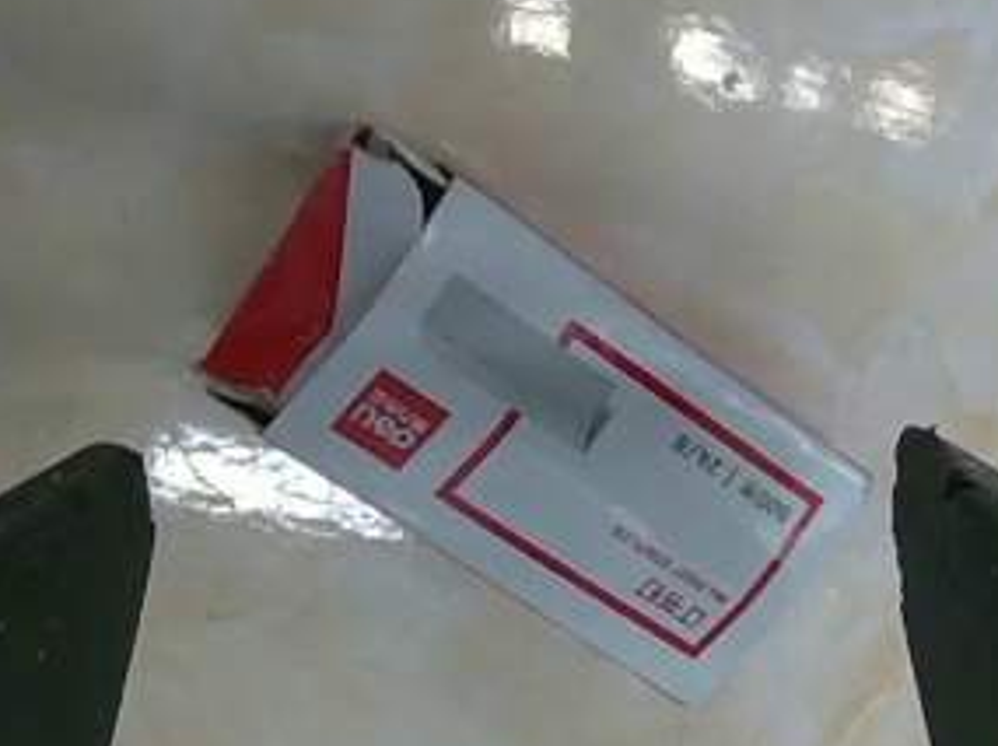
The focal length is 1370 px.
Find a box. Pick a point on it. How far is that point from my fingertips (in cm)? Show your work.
Where the fingertips would meet: at (513, 459), depth ≈ 14.9 cm
Box: at (421, 348), depth ≈ 16.1 cm
Forward = object depth - fingertip depth = 16.1 - 14.9 = 1.2 cm
Right of the fingertips ≈ -1.1 cm
Down from the fingertips ≈ -1.1 cm
Distance = sqrt(forward^2 + right^2 + down^2) = sqrt(1.2^2 + (-1.1)^2 + (-1.1)^2) = 2.0 cm
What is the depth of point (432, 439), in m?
0.165
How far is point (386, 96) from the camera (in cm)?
16.1
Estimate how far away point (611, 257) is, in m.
0.171
